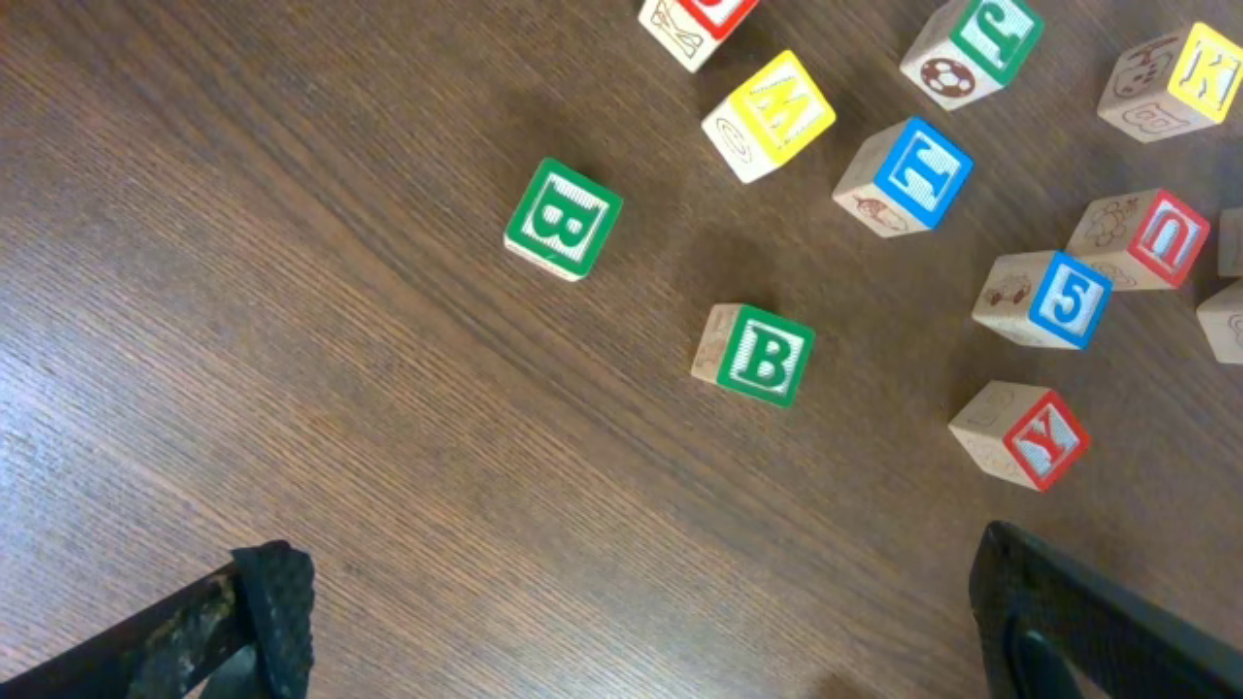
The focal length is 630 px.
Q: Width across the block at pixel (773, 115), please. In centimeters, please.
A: approx. 4.0 cm
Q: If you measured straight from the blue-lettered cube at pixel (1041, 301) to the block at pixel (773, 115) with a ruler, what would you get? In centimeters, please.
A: approx. 12.7 cm
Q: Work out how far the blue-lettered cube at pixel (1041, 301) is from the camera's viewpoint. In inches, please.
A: approx. 9.4 in
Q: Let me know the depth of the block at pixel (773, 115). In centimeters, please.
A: approx. 21.6 cm
